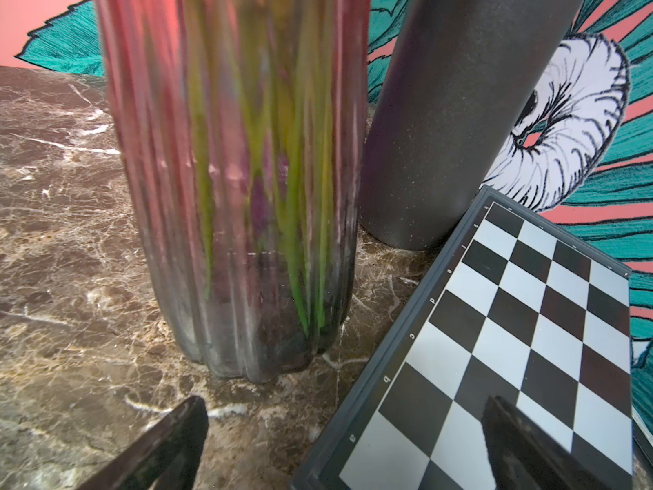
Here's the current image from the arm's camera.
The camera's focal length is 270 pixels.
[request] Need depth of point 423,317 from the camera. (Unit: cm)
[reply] Roughly 15.4 centimetres
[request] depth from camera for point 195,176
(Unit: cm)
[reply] Roughly 7.7 centimetres
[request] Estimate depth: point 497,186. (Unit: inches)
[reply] Roughly 14.4 inches
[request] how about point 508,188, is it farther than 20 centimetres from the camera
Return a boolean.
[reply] True
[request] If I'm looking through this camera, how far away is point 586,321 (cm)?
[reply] Roughly 16.6 centimetres
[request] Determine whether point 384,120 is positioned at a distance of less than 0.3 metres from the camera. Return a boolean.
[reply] True
